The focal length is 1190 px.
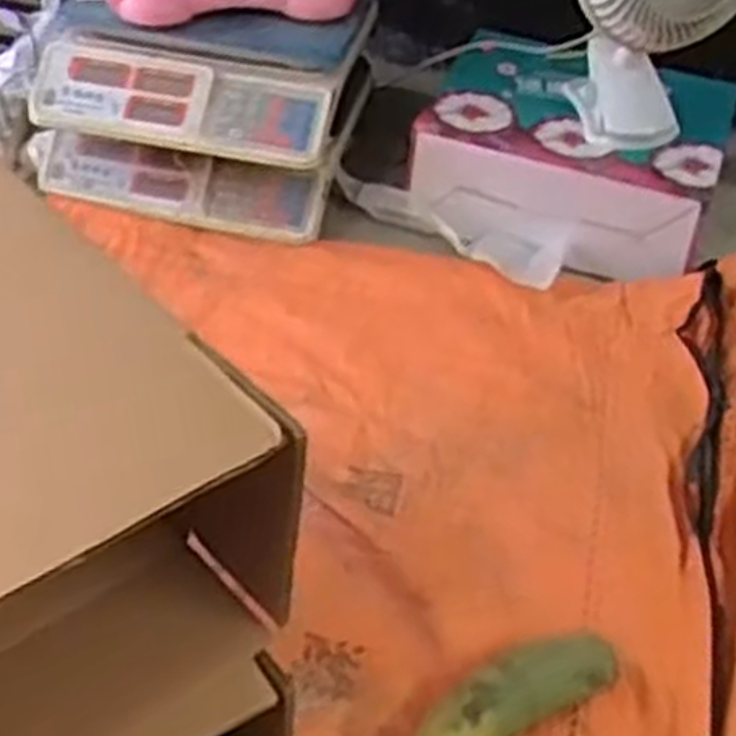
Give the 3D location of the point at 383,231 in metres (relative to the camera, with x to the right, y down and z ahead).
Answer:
(0.019, -0.167, 1.446)

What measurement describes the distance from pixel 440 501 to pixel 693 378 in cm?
31.9

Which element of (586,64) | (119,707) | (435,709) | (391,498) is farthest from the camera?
(586,64)

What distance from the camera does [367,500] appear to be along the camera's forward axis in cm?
107.2

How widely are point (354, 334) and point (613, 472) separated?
36.0 cm

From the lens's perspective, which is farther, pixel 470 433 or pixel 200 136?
pixel 200 136

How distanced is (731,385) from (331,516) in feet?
1.517

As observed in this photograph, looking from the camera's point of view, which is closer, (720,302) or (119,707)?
(119,707)

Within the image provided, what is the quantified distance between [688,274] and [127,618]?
801 mm

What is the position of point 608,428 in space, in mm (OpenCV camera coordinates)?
(237, 60, 1169)

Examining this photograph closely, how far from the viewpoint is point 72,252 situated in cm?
70.6

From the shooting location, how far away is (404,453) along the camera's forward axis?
1.133 m

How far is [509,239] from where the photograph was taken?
4.501ft

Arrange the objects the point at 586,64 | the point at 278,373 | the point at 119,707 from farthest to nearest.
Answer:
the point at 586,64 > the point at 278,373 > the point at 119,707

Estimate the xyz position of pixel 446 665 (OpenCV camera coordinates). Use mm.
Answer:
(60, 227, 919)

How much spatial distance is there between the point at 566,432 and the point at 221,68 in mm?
568

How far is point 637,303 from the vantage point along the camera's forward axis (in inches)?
51.38

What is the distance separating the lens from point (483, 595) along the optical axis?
3.286ft

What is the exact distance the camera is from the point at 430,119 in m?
1.374

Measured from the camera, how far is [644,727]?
35.50 inches

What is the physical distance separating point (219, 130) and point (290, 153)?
0.084 metres

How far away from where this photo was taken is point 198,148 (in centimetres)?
132.0

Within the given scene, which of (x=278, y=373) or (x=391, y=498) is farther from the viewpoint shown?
(x=278, y=373)
